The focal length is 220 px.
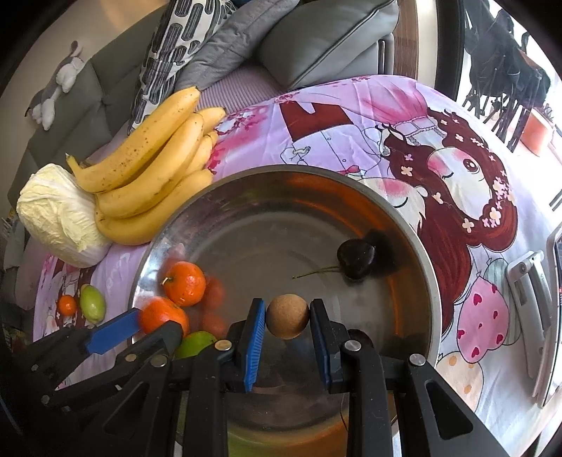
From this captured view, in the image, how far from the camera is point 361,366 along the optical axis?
2.58 inches

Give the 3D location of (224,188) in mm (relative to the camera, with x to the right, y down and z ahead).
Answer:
(-53, -52, 179)

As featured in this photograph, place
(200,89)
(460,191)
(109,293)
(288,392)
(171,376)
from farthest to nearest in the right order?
(200,89)
(109,293)
(460,191)
(288,392)
(171,376)

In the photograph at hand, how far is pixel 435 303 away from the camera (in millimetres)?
100

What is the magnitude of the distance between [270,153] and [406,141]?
15.7cm

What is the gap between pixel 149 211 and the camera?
207mm

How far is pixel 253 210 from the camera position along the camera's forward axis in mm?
190

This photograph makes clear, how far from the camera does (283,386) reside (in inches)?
5.12

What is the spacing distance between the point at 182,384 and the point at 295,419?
9.7 cm

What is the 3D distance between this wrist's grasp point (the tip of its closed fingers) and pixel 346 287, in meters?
0.048

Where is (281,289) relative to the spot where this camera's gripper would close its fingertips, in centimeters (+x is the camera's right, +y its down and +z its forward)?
(-0.4, -0.5, 3.3)

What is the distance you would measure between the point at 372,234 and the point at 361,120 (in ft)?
0.567

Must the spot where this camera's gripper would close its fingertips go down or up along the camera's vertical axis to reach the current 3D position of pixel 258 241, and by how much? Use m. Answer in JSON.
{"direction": "up", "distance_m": 0.042}

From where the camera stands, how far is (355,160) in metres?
0.197

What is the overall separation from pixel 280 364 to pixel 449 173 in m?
0.230

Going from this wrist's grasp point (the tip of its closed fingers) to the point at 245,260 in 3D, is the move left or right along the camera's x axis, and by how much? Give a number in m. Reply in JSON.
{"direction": "left", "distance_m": 0.034}

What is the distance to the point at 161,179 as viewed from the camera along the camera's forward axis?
0.618ft

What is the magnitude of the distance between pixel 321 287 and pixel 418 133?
212mm

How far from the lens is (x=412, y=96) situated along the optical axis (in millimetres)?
222

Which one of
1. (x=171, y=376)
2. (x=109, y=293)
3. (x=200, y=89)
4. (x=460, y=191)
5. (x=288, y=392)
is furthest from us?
(x=200, y=89)

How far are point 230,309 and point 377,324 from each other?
0.368 feet

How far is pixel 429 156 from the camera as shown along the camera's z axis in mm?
174

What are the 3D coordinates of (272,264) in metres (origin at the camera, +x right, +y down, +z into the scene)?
(-0.010, 0.013, 0.172)

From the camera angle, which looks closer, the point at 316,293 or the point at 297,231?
the point at 316,293

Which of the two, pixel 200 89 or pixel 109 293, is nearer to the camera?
pixel 109 293

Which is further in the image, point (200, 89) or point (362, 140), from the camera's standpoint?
point (200, 89)

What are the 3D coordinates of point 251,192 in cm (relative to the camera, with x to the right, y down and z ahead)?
(-2.9, -4.9, 18.2)
